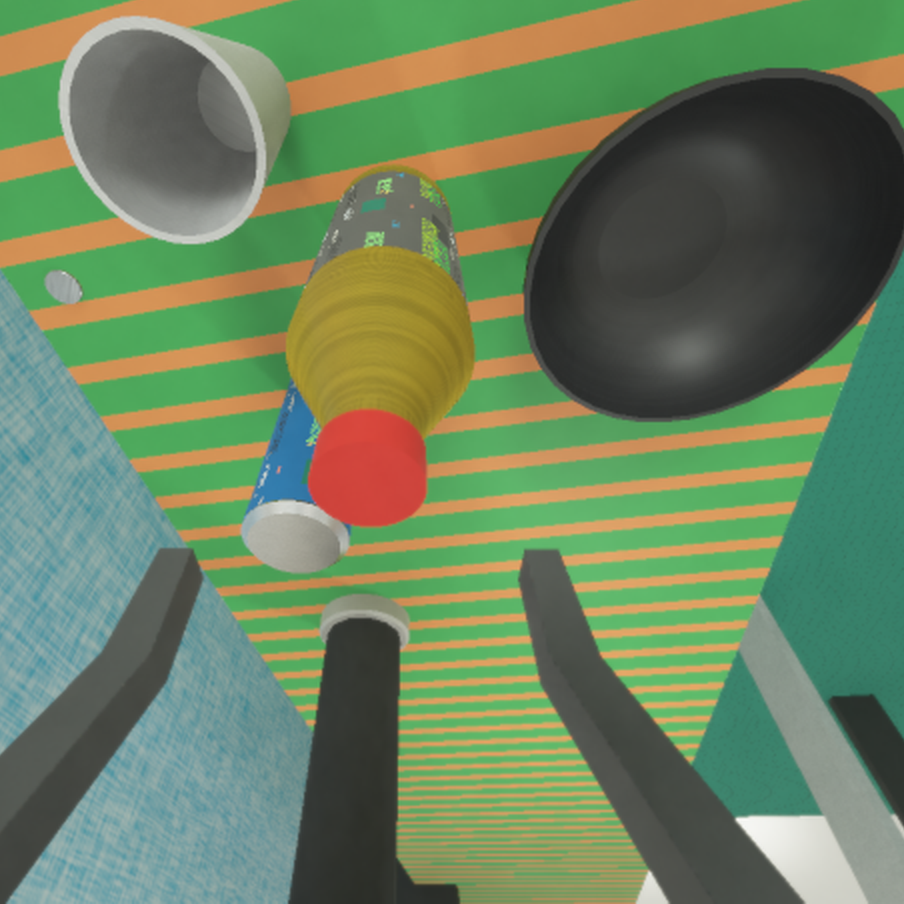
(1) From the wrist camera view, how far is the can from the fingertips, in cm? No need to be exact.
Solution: 12
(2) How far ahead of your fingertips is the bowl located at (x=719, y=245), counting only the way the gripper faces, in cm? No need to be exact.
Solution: 21
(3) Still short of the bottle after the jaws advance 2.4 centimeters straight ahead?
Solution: Yep.
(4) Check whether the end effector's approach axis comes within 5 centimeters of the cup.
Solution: Nope.
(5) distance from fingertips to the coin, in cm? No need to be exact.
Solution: 30
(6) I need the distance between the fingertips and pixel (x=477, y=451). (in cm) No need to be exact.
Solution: 28
